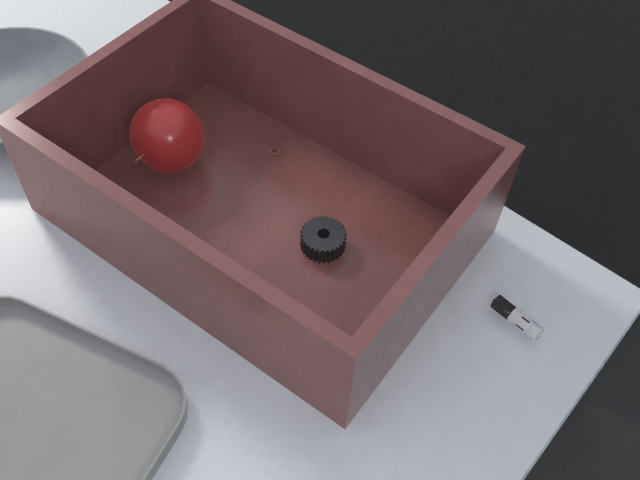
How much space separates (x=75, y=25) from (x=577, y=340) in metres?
0.687

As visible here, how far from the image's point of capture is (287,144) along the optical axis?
783 millimetres

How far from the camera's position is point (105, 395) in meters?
0.600

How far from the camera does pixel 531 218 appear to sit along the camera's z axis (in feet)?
3.954

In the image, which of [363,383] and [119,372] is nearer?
[363,383]

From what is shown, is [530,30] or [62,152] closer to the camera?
[62,152]

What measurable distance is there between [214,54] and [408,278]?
390 millimetres

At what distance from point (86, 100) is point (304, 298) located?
0.279 metres

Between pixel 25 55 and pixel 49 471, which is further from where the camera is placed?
pixel 25 55

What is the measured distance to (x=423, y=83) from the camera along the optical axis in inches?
46.64

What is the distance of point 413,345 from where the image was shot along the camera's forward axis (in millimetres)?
642

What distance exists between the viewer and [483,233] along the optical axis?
0.675 metres

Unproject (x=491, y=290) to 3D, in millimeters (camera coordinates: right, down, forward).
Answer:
(161, 47, 681)

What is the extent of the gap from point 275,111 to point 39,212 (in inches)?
10.49

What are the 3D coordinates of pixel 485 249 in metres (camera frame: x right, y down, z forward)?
(0.162, 0.009, 0.710)

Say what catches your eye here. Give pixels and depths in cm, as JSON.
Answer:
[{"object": "gear", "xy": [323, 239], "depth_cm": 68.3}]

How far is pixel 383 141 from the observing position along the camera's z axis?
2.357 ft

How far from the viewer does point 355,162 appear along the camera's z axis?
767mm
